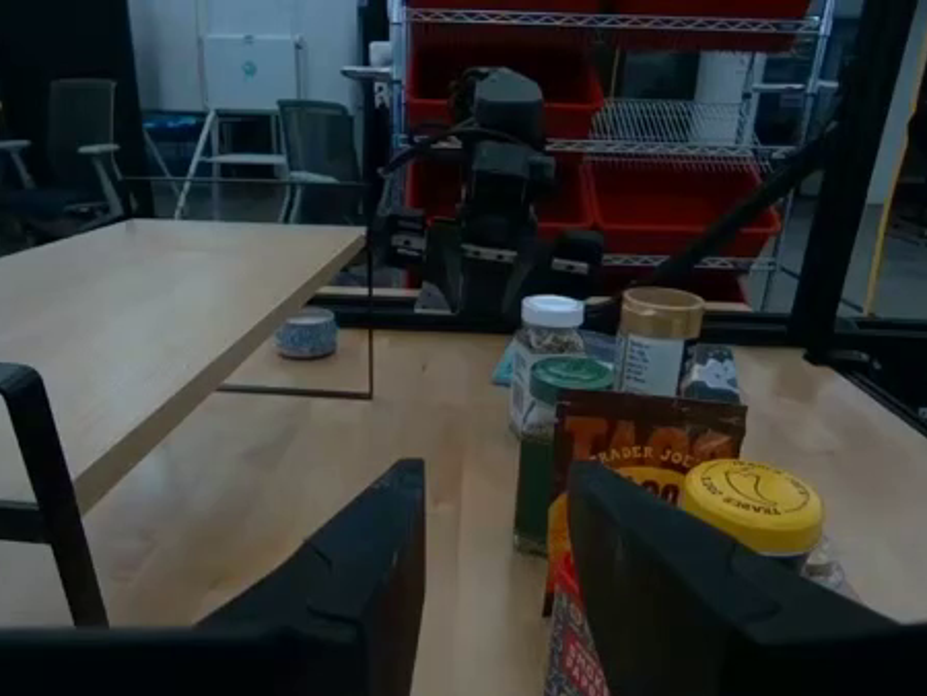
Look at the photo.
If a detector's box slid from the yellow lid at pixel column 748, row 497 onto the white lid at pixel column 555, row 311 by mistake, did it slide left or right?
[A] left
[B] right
[A] left
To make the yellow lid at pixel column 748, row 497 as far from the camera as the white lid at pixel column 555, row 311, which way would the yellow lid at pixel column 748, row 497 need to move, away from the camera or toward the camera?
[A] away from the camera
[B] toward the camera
[A] away from the camera
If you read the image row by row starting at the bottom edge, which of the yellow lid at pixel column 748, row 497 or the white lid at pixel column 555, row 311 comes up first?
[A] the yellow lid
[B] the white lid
[A] the yellow lid
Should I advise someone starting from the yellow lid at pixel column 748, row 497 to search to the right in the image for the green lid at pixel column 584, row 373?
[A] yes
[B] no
[B] no
